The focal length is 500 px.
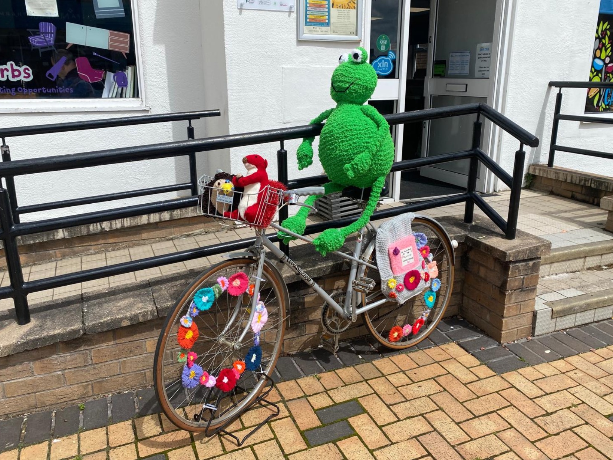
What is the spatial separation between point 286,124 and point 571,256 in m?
2.77

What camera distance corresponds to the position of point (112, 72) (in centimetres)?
489

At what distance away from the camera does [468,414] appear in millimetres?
2756

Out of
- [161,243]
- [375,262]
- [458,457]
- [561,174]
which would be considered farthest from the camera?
[561,174]

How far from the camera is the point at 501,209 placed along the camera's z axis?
5197 millimetres

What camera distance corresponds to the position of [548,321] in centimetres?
355

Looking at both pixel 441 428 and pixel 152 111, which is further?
pixel 152 111

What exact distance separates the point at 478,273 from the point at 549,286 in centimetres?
72

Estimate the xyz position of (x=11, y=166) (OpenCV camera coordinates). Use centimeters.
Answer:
(-138, -30, 238)

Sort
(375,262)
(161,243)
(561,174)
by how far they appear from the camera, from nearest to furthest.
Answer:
(375,262), (161,243), (561,174)

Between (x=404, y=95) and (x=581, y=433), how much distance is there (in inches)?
146

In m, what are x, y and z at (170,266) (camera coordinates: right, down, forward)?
(-1.08, 0.29, 4.03)

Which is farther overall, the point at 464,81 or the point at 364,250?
the point at 464,81

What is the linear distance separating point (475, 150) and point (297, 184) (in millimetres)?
1335

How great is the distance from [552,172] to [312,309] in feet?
13.8

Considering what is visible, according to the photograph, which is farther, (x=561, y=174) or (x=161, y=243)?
(x=561, y=174)

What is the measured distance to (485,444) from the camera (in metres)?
2.54

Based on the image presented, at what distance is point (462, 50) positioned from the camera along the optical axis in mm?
6109

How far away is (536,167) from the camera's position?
6206mm

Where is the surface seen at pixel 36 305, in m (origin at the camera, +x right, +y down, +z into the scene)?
(-1.50, 0.42, 2.82)

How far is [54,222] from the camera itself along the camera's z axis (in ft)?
8.58

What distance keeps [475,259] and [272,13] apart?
2740mm

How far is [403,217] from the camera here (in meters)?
3.03
